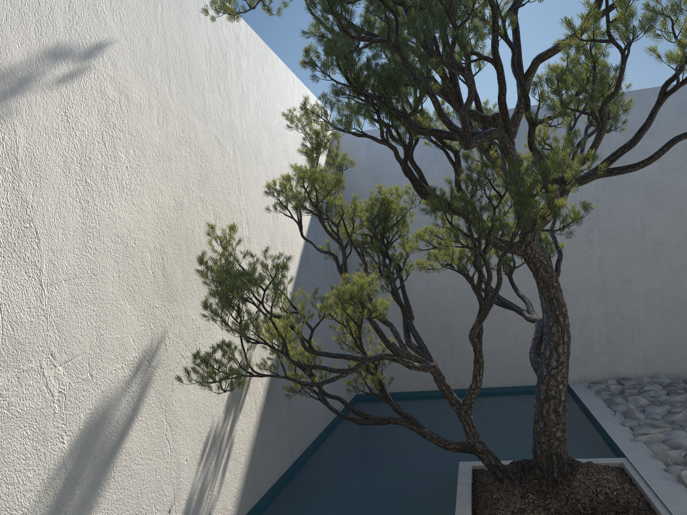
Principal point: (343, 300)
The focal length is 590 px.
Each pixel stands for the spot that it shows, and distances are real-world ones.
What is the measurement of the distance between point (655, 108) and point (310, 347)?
171cm

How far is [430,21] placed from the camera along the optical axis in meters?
1.95

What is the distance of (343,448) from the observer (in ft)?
14.9

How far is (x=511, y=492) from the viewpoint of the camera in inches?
121

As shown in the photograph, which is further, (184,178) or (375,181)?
(375,181)

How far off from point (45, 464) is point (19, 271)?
60 centimetres

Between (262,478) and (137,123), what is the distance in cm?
213

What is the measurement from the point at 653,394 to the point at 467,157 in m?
3.40

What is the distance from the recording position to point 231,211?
3428 mm

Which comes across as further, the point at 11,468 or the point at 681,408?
the point at 681,408

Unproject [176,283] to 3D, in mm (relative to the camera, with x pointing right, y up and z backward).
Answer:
(-768, 76, -2733)

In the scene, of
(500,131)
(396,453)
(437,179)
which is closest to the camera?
(500,131)

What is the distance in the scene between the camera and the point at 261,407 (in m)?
3.63

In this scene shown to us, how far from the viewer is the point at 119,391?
2.24 meters

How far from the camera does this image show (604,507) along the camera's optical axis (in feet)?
9.45

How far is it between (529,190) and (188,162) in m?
1.65

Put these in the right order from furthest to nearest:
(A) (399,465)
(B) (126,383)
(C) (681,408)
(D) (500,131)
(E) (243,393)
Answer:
(C) (681,408) > (A) (399,465) > (E) (243,393) > (D) (500,131) > (B) (126,383)

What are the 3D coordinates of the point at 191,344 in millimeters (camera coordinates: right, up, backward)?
(-723, -209, -2823)

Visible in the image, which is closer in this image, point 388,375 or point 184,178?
point 184,178

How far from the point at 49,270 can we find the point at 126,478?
0.84 meters

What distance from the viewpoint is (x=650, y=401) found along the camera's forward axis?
4.78m

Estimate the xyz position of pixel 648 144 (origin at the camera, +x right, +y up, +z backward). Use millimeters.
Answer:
(2875, 1472, -5596)

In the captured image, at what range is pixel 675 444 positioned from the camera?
12.2ft
